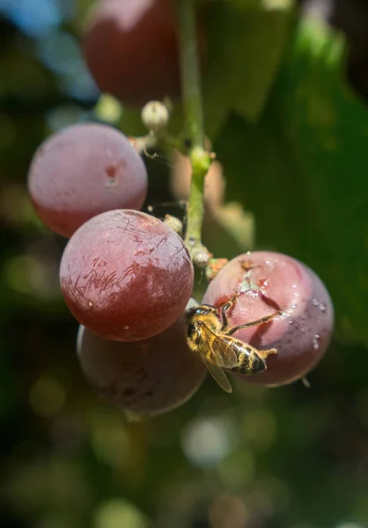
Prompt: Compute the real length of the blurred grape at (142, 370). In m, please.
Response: Around 0.02 m.

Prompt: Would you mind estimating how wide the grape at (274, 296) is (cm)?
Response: Around 2 cm.

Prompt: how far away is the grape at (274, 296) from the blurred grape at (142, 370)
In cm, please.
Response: Around 2 cm.

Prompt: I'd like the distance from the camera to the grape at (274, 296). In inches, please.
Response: Around 5 in.

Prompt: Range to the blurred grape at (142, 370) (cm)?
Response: Around 13 cm.

